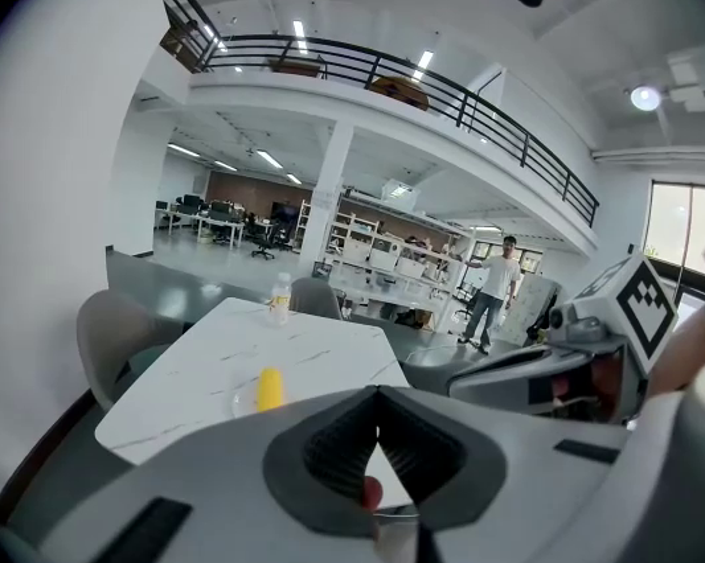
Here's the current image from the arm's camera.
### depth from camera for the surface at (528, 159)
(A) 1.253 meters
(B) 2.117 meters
(B)

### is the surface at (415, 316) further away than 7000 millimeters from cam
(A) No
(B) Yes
(A)

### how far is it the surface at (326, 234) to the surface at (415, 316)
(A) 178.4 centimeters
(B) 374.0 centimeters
(A)

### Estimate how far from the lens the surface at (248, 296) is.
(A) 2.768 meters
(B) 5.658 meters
(A)

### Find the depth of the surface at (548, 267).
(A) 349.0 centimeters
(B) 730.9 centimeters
(A)

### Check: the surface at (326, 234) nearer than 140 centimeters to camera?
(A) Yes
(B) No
(B)

